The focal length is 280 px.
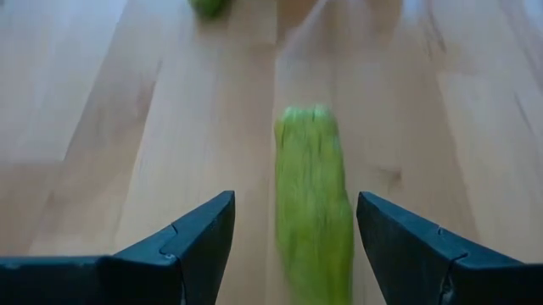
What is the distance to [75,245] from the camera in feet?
0.522

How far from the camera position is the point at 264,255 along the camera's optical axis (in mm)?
164

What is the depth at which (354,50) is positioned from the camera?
240 millimetres

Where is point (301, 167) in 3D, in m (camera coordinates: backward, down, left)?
(-0.146, 0.006, -0.015)

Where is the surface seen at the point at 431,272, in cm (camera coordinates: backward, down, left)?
(-6.2, 2.7, -3.6)

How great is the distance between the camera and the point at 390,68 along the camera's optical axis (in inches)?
9.21

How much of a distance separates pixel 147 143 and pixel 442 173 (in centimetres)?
20.9

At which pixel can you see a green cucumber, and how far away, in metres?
(314, 199), 0.138 metres

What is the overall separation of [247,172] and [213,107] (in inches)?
2.31

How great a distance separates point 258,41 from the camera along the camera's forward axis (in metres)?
0.238

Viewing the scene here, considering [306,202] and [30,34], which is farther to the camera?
[30,34]

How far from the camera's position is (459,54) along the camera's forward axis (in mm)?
247

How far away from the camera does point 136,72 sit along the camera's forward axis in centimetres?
21.5

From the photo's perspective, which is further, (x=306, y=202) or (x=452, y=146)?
(x=452, y=146)

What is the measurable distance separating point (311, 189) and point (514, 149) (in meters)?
0.178

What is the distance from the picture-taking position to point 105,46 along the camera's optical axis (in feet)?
0.738

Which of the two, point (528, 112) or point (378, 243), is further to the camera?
point (528, 112)

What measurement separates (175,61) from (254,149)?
10.3cm
